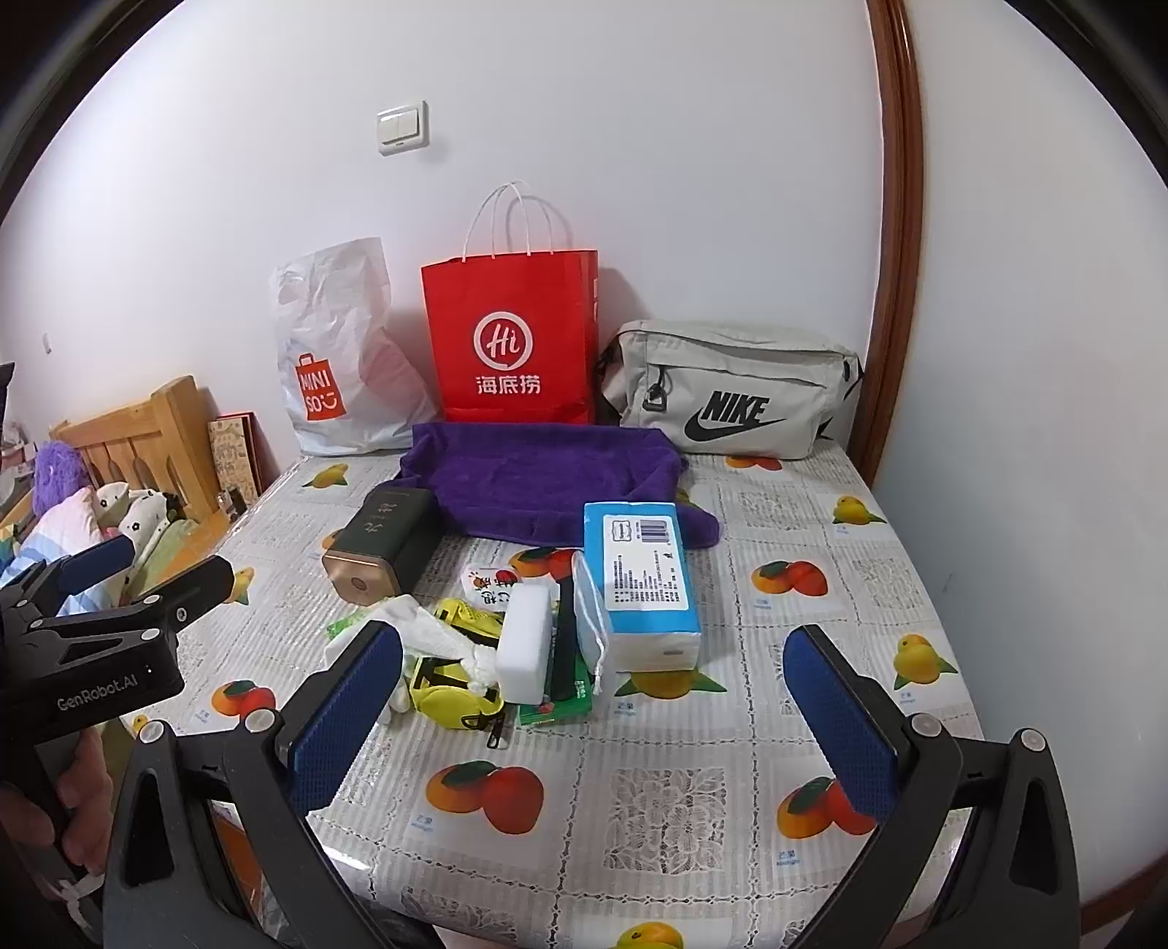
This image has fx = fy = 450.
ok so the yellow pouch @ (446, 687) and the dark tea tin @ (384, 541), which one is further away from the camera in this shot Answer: The dark tea tin
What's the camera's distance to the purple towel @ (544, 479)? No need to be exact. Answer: Approx. 57 cm
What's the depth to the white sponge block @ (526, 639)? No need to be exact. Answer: Approx. 29 cm
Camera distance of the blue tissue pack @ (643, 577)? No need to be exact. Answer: Approx. 35 cm
